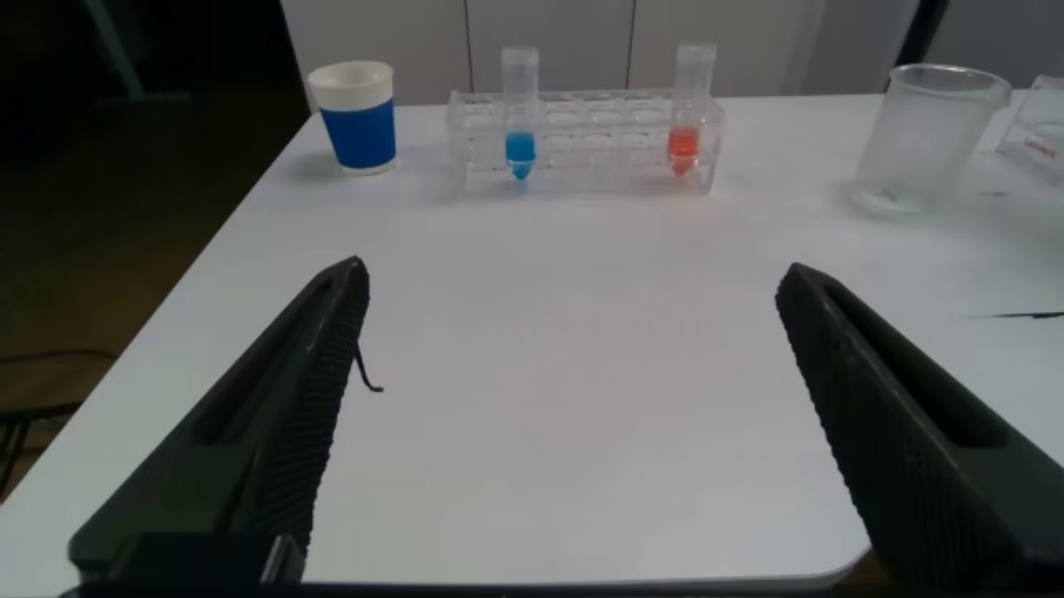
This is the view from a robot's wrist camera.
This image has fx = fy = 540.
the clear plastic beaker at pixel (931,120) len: 0.119 metres
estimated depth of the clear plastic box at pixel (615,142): 0.474 metres
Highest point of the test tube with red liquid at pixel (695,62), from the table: 0.118 metres
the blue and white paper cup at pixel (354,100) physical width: 0.064 metres
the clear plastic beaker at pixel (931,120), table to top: 0.102 metres
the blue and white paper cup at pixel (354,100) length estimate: 0.107 metres
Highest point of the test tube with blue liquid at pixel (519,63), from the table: 0.112 metres
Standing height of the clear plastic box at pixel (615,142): 0.063 metres
